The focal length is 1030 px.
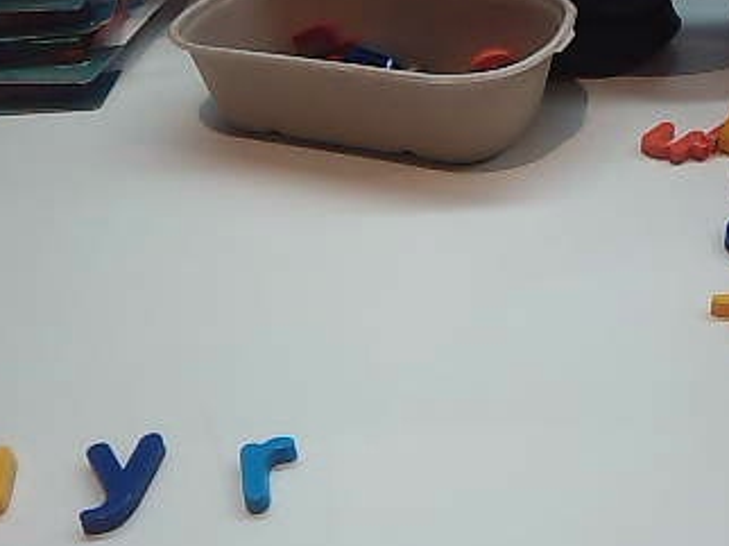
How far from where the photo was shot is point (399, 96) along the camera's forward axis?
17.16 inches

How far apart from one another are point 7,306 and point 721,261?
0.268 m

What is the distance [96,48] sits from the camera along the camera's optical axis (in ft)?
1.876

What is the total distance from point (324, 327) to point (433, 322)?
0.039 m

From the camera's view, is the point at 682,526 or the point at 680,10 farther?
the point at 680,10

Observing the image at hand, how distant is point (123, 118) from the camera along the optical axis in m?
0.530

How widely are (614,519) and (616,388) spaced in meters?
0.055

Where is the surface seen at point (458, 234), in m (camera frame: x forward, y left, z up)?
(0.408, -0.037, 0.015)

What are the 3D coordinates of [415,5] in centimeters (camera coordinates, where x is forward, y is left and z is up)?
(52.4, -2.6, 13.6)

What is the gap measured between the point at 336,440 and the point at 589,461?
77 mm

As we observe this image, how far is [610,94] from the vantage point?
0.503 metres

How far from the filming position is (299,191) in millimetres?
451

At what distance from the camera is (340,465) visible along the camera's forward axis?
30.8 centimetres

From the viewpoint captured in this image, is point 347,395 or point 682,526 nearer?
point 682,526

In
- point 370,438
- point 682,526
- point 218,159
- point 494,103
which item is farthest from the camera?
point 218,159

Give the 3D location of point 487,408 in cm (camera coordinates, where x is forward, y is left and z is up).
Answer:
(32.2, -3.9, -4.3)

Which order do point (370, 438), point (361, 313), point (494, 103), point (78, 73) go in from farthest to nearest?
point (78, 73) > point (494, 103) > point (361, 313) > point (370, 438)

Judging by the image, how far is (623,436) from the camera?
30.7cm

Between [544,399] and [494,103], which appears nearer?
[544,399]

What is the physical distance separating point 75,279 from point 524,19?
0.243m

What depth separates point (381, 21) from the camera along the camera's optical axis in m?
0.537

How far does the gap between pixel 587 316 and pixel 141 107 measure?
0.940ft

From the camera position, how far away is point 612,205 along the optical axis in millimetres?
417
